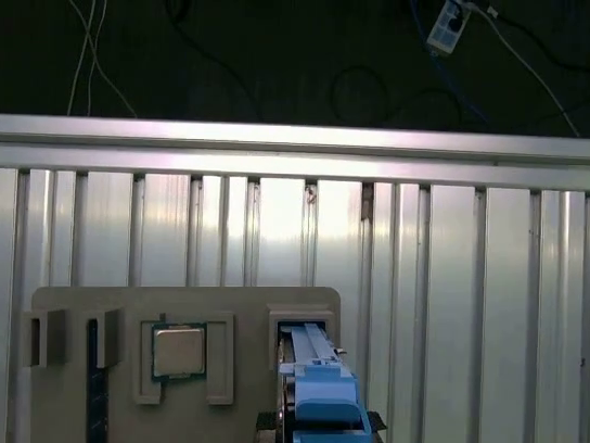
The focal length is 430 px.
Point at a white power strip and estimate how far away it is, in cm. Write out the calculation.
Location: (438, 38)
Opposite edges: (436, 22), (459, 33)
Size in the image = √((459 − 436)² + (33 − 22)²) = 25 px
Real size ≈ 6.9 cm
Distance = focal length × real size / size in the image = 430 × 6.9 / 25 = 118.7 cm
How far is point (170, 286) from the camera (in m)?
0.298
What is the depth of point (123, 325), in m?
0.284
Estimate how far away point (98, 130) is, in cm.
29.8
